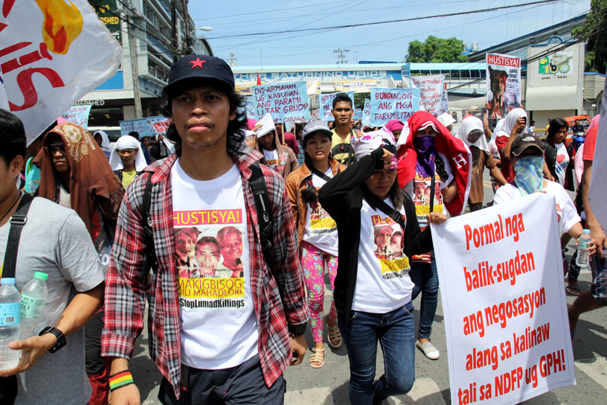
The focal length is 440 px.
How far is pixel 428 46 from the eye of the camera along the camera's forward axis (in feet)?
256

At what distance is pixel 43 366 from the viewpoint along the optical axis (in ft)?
5.67

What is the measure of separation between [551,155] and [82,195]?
19.2 ft

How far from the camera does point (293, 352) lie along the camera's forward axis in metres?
2.05

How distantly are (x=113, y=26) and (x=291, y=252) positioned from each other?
109ft

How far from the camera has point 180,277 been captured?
181 cm

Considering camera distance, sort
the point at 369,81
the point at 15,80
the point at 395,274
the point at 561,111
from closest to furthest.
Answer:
1. the point at 15,80
2. the point at 395,274
3. the point at 561,111
4. the point at 369,81

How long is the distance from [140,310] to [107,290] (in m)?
0.16

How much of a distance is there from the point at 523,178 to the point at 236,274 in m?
2.55

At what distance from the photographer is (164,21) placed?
4884cm

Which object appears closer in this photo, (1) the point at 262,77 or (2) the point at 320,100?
(2) the point at 320,100

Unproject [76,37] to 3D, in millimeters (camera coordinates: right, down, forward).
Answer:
(-1219, -884, 2374)

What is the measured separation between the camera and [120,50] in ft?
7.85

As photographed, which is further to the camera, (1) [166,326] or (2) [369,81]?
(2) [369,81]

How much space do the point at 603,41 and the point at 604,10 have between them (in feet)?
8.83

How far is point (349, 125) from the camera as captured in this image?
530 cm

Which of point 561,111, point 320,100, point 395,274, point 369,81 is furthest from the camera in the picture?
point 369,81

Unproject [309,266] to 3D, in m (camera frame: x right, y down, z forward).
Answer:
(0.06, 0.57, 3.95)

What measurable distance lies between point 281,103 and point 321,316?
22.1 ft

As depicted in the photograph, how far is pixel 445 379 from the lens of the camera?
3.49 meters

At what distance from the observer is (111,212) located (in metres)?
2.96

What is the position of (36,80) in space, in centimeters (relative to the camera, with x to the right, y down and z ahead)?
(-138, -63, 229)

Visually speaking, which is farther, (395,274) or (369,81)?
(369,81)
